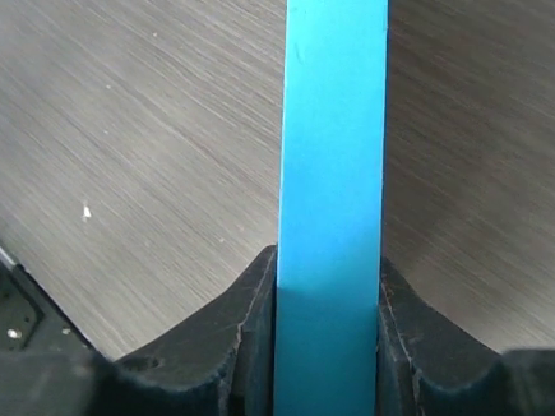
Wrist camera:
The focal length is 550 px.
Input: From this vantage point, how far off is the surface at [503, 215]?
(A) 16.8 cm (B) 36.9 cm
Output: B
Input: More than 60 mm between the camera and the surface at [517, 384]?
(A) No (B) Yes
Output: A
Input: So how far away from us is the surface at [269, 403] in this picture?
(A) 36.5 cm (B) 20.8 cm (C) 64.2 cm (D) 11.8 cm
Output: D
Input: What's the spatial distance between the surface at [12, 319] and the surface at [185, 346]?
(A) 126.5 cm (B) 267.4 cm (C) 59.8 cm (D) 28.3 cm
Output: C
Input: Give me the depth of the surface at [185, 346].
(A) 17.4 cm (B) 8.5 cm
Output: B
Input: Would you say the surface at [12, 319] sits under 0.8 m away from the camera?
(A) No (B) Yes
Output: B
